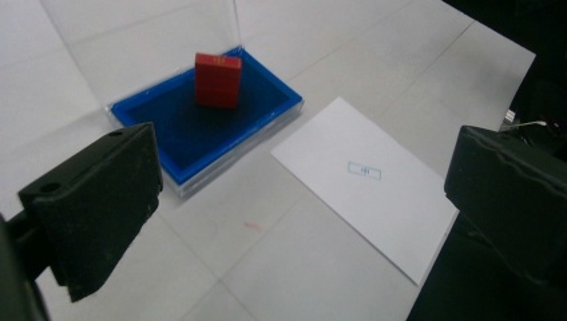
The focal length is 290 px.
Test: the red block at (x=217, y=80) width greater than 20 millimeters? yes
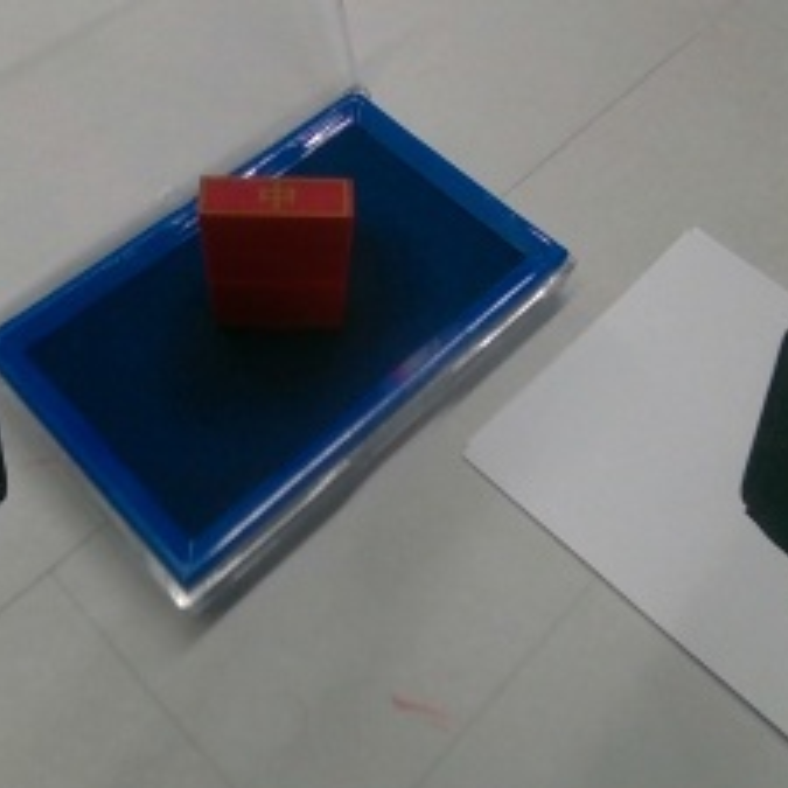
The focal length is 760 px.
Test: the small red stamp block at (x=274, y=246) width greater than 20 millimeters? yes
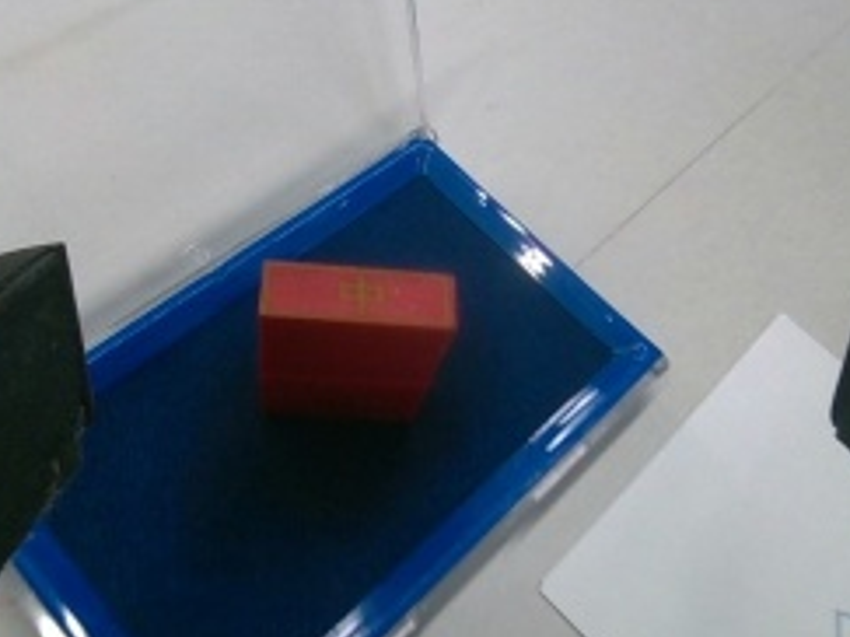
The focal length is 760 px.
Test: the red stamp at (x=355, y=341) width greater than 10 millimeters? yes
